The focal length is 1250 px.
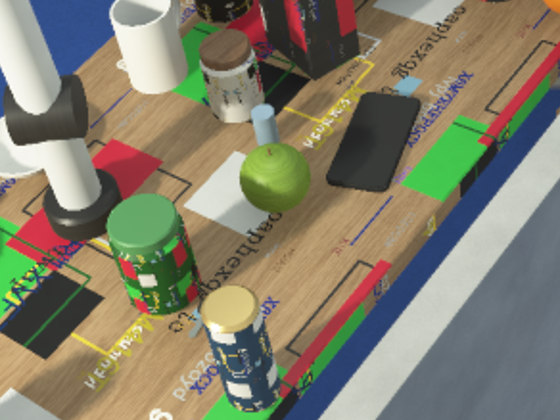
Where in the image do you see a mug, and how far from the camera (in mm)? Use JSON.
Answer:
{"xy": [152, 43], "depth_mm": 1448}

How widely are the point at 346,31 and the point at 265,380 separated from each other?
48.4 cm

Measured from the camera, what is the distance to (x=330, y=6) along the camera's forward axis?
1419 mm

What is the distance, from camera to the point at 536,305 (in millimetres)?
635

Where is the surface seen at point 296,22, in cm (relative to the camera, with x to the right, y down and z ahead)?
(1.8, -21.3, 142.8)

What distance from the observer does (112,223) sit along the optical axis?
1.216 meters

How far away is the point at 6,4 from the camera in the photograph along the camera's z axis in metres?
1.130

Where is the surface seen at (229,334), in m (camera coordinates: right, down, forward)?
(-0.044, 0.108, 1.085)

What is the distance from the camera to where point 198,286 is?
1278 millimetres

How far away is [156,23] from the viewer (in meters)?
1.433

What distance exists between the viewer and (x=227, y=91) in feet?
4.604

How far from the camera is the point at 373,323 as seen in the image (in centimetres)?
233.8
